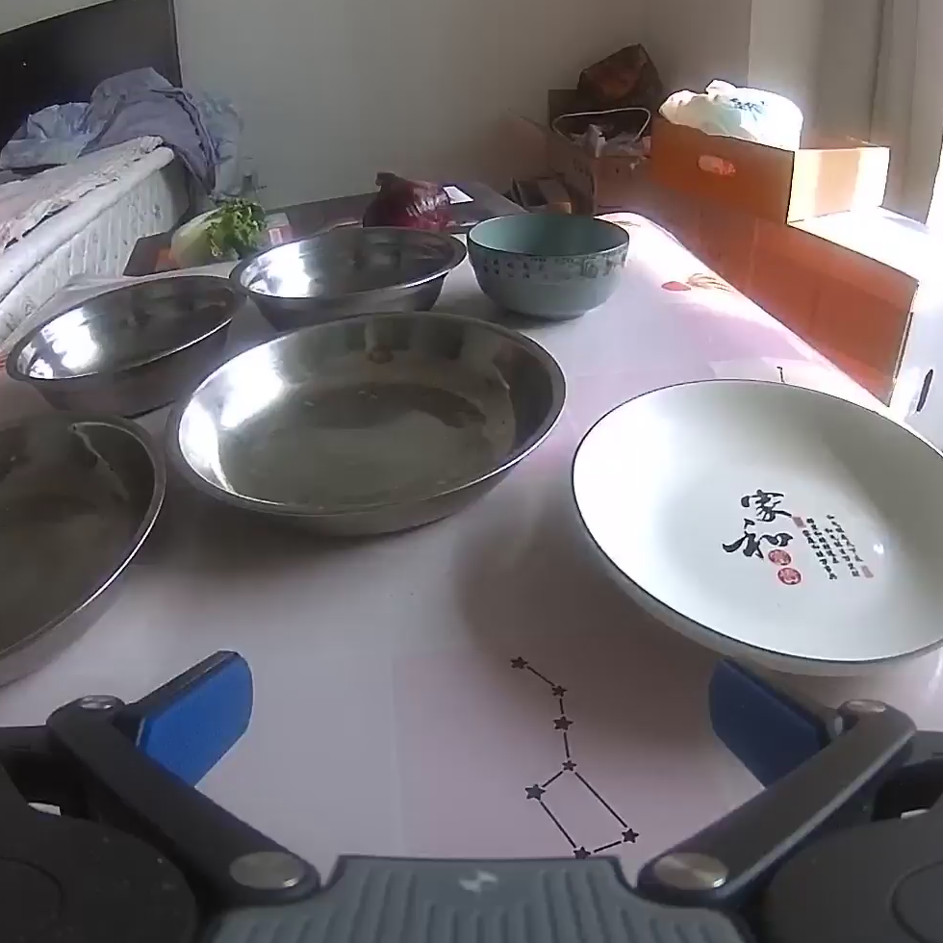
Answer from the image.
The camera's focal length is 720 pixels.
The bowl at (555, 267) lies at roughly 44 centimeters from the camera.
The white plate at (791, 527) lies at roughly 30 centimeters from the camera.
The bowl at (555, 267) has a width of 10 centimeters.
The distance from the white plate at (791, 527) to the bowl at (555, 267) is 23 centimeters.
